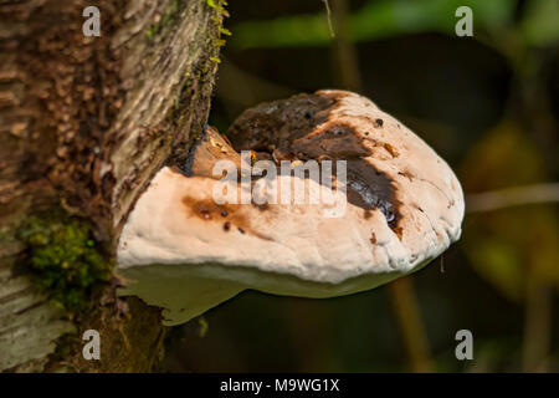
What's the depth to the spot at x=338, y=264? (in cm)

33.8 centimetres

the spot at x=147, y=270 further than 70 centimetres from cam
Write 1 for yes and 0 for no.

0

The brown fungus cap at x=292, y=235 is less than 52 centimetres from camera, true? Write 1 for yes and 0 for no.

1

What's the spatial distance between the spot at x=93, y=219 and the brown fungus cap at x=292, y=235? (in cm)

7.2 centimetres

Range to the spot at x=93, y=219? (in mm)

336 millimetres

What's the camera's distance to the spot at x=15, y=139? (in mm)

322 millimetres

